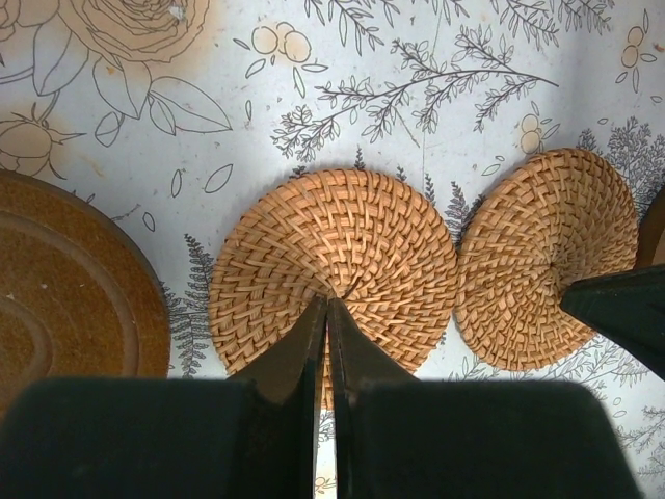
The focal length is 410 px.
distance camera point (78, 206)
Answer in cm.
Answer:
It's 11.4 centimetres away.
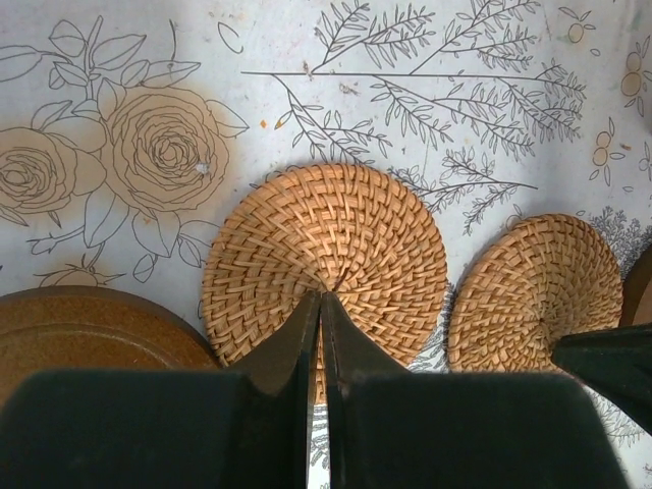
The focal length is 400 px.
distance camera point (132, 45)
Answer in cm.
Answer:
It's 12.2 centimetres away.
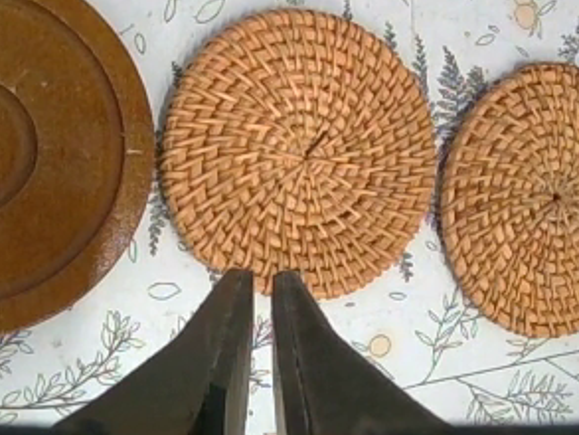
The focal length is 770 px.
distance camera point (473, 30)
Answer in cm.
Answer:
It's 28.8 centimetres away.
